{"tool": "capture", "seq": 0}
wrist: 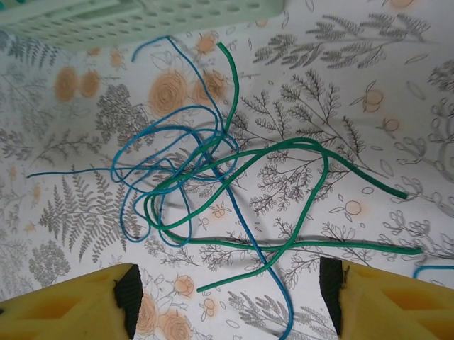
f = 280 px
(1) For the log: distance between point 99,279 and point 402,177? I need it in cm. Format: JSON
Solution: {"value_cm": 16.4}
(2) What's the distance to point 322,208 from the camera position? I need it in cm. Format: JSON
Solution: {"value_cm": 18.1}
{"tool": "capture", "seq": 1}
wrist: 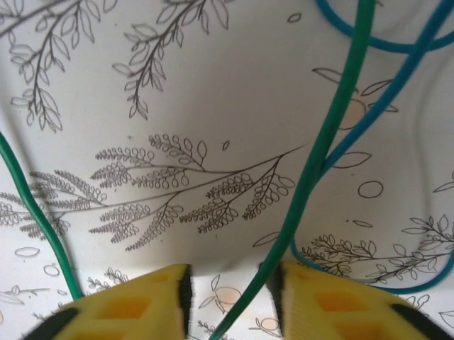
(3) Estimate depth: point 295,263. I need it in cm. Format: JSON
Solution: {"value_cm": 8.9}
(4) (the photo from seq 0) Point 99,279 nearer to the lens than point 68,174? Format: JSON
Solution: {"value": true}
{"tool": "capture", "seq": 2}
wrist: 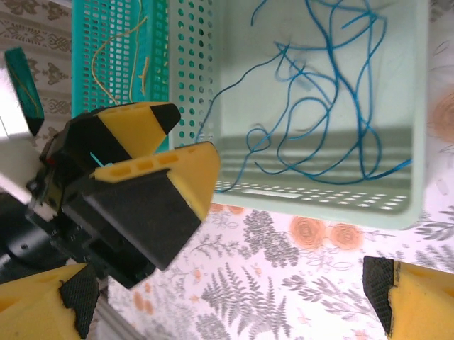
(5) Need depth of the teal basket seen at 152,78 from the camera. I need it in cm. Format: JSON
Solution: {"value_cm": 31.7}
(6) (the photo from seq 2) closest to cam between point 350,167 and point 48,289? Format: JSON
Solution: {"value": "point 48,289"}
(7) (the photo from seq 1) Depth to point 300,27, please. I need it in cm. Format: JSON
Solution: {"value_cm": 6.1}
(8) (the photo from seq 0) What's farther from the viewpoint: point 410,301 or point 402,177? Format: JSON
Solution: {"value": "point 402,177"}
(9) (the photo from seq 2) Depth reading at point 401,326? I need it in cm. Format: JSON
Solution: {"value_cm": 7.7}
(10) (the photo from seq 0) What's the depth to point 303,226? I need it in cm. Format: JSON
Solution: {"value_cm": 18.6}
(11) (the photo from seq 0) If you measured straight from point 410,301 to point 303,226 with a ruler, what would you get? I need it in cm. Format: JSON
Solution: {"value_cm": 11.4}
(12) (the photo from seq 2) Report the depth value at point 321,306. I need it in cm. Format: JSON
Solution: {"value_cm": 29.6}
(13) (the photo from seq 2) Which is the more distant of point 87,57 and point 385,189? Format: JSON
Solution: {"value": "point 87,57"}
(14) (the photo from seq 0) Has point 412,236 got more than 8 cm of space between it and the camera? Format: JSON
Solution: {"value": true}
